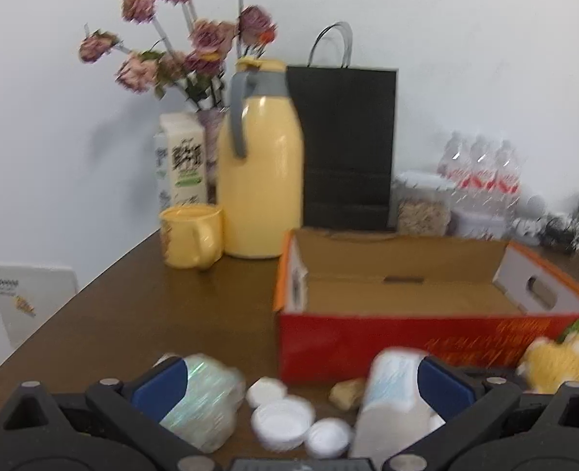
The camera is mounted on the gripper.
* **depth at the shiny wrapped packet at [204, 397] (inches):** 7.9
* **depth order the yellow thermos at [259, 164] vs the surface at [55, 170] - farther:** surface at [55, 170]
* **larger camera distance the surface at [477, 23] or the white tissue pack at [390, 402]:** surface at [477, 23]
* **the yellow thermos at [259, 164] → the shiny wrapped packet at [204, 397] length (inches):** 15.2
